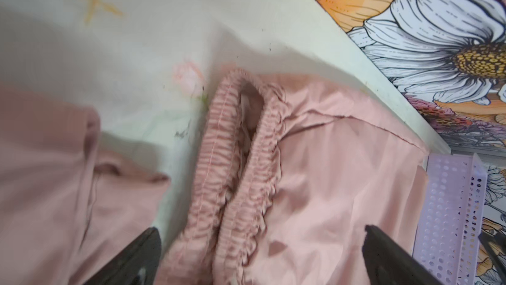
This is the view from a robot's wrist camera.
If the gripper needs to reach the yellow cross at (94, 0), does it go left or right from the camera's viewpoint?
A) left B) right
A
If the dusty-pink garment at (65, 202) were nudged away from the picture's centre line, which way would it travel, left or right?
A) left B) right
A
